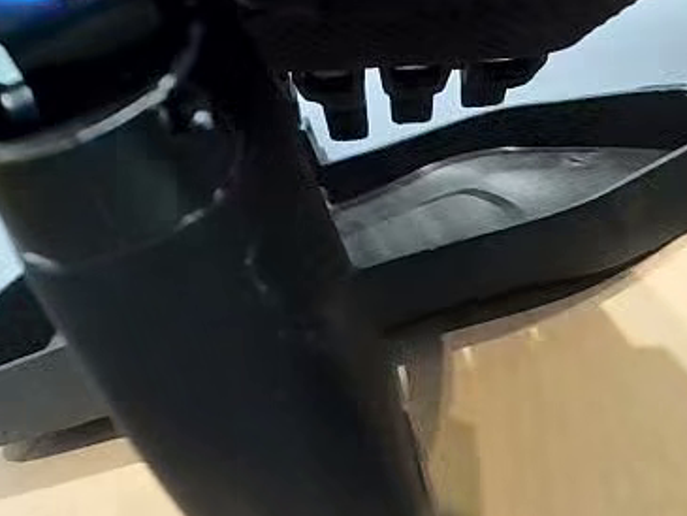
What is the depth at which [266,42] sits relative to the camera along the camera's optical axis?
71mm

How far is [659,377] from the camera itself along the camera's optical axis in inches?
5.24

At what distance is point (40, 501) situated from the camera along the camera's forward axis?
0.634 feet

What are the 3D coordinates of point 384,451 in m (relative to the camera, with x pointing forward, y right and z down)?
(0.073, 0.005, 0.025)

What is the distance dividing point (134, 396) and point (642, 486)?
0.344 ft

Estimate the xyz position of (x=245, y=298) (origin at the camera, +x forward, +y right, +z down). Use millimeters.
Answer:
(60, -11, 4)

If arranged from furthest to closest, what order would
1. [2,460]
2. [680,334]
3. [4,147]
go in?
[2,460] → [680,334] → [4,147]

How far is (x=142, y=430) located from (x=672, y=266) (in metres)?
0.153

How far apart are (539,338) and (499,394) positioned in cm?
2.1

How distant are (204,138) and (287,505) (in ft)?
0.146

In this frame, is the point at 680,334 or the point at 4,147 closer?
the point at 4,147

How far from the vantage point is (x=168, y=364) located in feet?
0.197

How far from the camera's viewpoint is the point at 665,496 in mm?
112

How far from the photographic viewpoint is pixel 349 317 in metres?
0.070

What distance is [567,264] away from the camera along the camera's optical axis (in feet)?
0.529

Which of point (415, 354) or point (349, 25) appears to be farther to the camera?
point (415, 354)

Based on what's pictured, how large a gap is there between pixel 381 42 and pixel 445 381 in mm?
104

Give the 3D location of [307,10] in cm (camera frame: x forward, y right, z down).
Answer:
(6.4, -0.4, -2.8)

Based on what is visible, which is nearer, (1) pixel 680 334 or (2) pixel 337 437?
(2) pixel 337 437

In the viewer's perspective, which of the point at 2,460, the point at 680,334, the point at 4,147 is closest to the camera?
the point at 4,147

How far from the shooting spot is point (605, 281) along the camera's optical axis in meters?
0.165

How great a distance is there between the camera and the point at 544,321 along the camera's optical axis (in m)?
0.159
